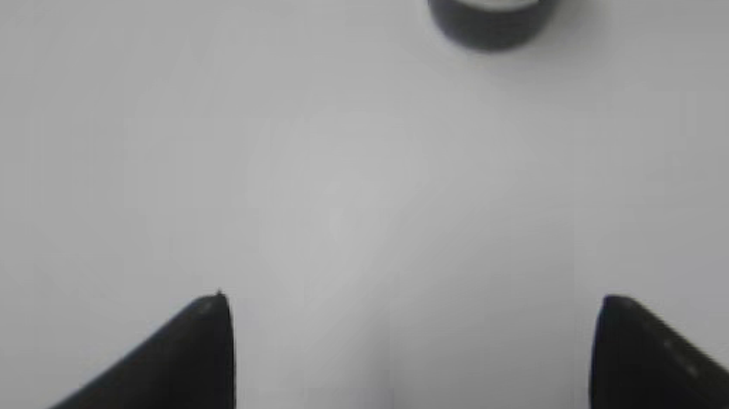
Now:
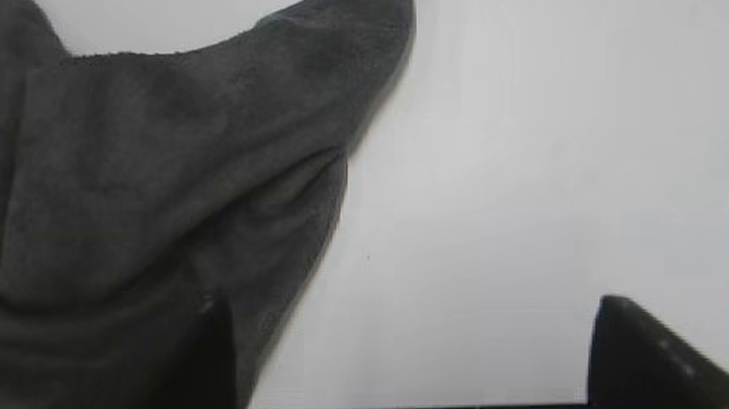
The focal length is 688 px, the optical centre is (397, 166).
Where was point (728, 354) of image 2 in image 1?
out of view
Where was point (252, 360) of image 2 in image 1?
out of view
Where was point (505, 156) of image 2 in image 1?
out of view
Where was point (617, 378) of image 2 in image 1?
on the gripper
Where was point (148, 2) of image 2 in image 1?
out of view
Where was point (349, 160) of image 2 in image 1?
out of view
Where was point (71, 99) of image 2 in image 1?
out of view
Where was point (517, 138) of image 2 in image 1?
out of view
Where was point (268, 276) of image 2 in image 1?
out of view
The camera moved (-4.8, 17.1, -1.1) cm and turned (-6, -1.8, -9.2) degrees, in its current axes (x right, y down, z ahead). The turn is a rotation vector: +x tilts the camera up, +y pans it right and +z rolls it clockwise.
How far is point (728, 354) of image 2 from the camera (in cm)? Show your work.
In image 1: out of view, so can't triangulate
Estimated depth: about 23.7 cm
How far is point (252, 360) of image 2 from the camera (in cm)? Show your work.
In image 1: out of view, so can't triangulate
Estimated depth: about 23.6 cm
